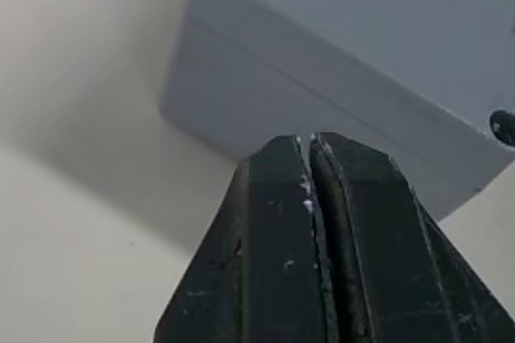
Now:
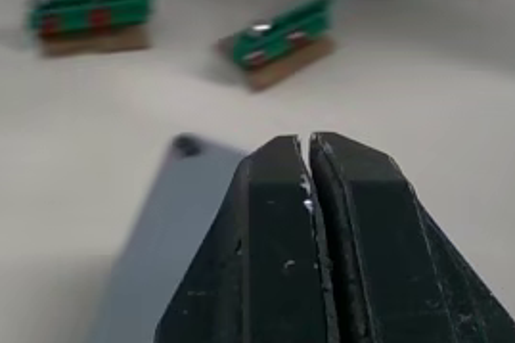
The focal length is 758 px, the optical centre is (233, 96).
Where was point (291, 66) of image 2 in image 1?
out of view
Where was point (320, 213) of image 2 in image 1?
on the gripper
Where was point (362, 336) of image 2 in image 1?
on the gripper
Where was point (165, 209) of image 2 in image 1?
out of view
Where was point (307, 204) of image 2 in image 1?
on the gripper
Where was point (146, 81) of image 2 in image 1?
out of view
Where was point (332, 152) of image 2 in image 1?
on the gripper
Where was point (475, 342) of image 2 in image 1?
on the gripper
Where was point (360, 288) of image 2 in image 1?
on the gripper
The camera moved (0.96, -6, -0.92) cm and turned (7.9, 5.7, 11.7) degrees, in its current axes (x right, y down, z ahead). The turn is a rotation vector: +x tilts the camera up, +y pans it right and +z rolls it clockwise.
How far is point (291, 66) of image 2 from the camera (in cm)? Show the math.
In image 1: out of view, so can't triangulate
Estimated depth ≈ 29.7 cm
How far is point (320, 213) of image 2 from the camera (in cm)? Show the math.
In image 1: it moves with the camera, so can't triangulate
Estimated depth ≈ 7.5 cm
